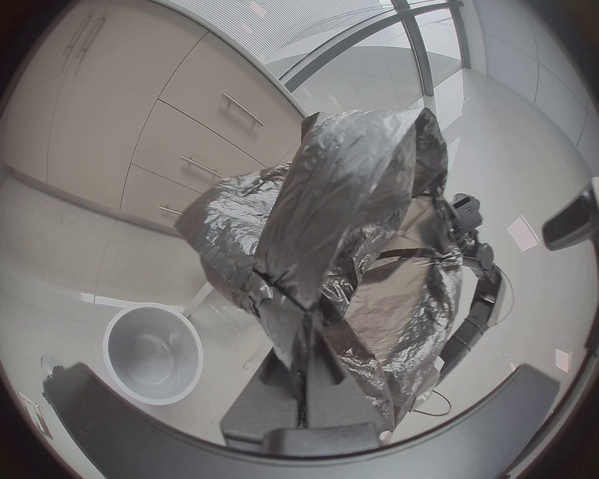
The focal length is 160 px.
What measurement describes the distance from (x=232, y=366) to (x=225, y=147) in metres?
0.82

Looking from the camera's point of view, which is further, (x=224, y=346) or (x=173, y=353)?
(x=224, y=346)

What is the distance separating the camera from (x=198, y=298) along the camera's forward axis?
1.506 ft

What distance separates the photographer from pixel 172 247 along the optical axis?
0.65 metres

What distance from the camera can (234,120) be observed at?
1.294 feet

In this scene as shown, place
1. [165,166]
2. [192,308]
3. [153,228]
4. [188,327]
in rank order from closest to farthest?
[188,327] → [165,166] → [192,308] → [153,228]

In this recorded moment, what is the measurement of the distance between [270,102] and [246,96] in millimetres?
74

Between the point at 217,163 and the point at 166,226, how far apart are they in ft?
1.39

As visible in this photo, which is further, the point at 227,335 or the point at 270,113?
the point at 227,335

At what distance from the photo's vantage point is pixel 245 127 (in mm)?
422

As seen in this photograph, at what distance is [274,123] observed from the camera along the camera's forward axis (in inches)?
17.52

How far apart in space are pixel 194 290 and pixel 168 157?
537 millimetres

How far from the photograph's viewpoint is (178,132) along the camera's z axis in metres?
0.35

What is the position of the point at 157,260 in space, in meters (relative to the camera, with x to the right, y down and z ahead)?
(-0.611, 0.091, 0.549)

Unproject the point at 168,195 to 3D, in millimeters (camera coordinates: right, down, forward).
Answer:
(-485, -159, 483)

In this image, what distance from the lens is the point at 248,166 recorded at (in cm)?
54.0

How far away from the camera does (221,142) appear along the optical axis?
1.419 feet

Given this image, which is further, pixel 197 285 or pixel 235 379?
pixel 197 285

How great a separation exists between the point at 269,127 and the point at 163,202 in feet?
1.56

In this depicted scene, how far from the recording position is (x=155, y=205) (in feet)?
1.58

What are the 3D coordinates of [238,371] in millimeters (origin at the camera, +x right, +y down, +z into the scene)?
(-253, 548, 527)

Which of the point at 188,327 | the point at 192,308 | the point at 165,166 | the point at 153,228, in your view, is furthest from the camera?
the point at 153,228

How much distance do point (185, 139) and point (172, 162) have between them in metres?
0.09
